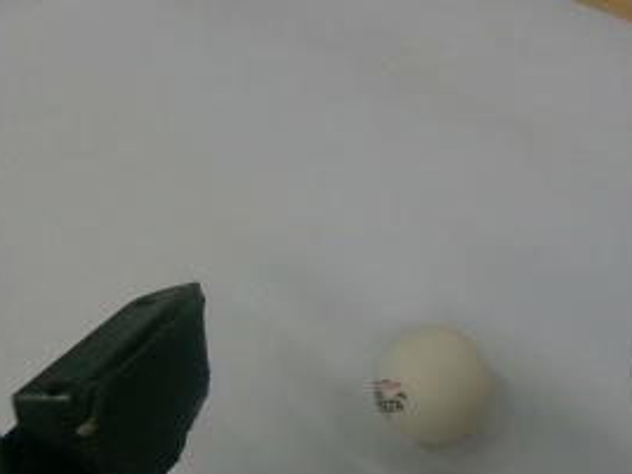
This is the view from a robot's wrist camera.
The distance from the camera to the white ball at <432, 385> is 16.0 centimeters.
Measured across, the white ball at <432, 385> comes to 3.9 centimeters.
